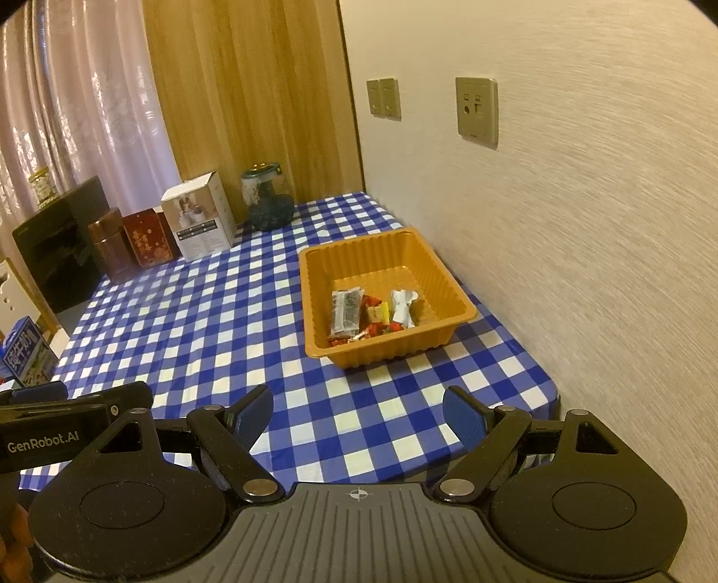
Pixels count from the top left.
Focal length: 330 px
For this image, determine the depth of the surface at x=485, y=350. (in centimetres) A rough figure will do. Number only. 44
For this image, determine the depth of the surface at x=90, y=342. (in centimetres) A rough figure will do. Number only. 58
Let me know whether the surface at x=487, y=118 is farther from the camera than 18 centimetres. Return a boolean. True
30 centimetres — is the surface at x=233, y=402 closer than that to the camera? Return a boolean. False
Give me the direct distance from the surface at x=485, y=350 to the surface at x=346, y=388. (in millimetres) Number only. 196
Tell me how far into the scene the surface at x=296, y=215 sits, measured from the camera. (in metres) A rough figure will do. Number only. 0.90
